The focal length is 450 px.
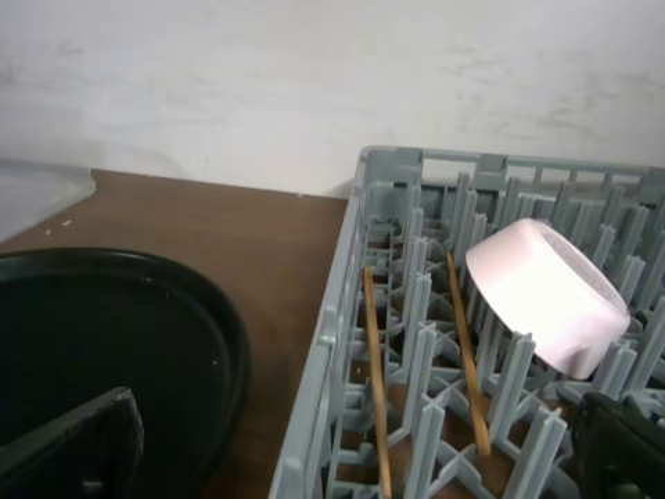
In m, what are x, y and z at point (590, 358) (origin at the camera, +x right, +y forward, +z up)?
(0.164, 0.278, -0.069)

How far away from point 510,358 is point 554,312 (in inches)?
1.64

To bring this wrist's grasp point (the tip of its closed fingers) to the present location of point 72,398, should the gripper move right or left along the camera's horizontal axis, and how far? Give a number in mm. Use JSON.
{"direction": "left", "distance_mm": 188}

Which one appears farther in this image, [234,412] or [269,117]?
[269,117]

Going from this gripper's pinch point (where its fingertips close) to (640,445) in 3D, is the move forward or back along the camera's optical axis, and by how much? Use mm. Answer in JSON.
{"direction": "back", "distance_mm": 25}

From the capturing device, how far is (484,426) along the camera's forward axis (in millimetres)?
280

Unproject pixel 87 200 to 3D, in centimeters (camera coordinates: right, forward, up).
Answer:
(-33.1, 62.1, 6.7)

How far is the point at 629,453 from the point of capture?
0.238 ft

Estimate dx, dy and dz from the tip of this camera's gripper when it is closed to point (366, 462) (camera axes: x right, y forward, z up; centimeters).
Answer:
(1.6, 16.9, -9.1)

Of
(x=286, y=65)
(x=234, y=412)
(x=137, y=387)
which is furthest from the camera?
(x=286, y=65)

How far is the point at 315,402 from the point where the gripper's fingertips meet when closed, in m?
0.11

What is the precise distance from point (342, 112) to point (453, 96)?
0.14 m

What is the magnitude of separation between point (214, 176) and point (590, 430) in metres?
0.66

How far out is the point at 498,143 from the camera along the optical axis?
1.853ft

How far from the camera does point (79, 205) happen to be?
60.6 centimetres

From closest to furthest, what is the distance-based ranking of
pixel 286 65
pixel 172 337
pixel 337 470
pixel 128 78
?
pixel 337 470 → pixel 172 337 → pixel 286 65 → pixel 128 78

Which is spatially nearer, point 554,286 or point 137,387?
point 554,286

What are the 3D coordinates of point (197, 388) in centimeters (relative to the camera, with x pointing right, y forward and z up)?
(-9.9, 33.4, -10.2)

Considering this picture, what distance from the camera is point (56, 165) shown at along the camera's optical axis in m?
0.71

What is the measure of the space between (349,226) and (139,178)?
0.48m

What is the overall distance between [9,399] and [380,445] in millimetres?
262

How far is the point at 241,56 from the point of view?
0.59 meters

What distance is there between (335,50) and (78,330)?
425 mm

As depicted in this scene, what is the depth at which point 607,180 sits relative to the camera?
49.8 cm

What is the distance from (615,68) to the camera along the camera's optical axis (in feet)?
1.62

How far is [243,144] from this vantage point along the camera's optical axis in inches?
25.69

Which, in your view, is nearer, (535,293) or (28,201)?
(535,293)
